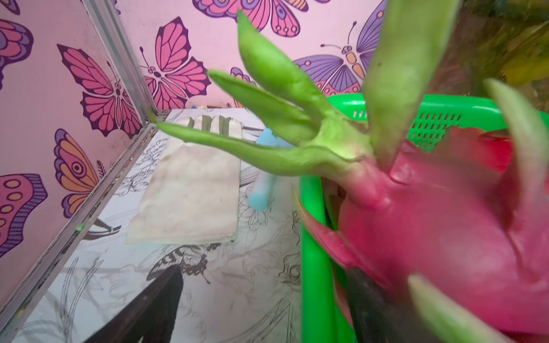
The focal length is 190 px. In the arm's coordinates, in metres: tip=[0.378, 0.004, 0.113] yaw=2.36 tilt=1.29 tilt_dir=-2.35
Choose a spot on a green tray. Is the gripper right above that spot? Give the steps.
Green tray: pixel (445, 111)
Spot straight below the gripper: (269, 324)
Gap right in the image ≈ 0.221 m
Gap up in the image ≈ 0.181 m
Image right, in the arm's axes = (cos(yaw), sin(yaw)) = (cos(2.36), sin(2.36)) = (-0.710, 0.704)
Image up, in the arm's axes = (-sin(yaw), cos(yaw)) = (-0.704, -0.710)
Move = gap right × image right + gap up × image up = 0.221 × (-0.710, 0.704) + 0.181 × (-0.704, -0.710) = (-0.284, 0.027) m
Goal = tip + move = (0.378, 0.004) + (-0.284, 0.027) = (0.094, 0.031) m
Distance to move = √((-0.284)² + 0.027²) = 0.285 m
Lined up (within 0.02 m)? 0.285 ≥ 0.02, so no
